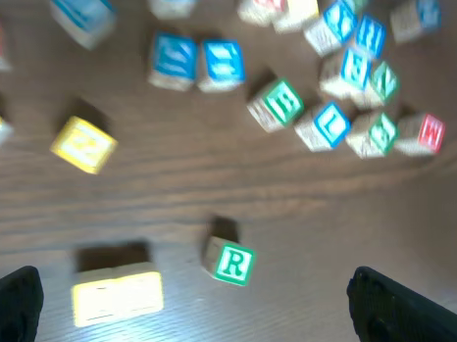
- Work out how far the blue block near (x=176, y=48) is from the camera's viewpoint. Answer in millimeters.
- About 247 mm.
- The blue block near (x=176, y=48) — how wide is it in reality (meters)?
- About 0.033 m.
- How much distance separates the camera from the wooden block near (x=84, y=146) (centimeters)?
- About 22.6 cm.
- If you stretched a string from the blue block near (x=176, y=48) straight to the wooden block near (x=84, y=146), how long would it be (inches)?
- About 4.0 in.
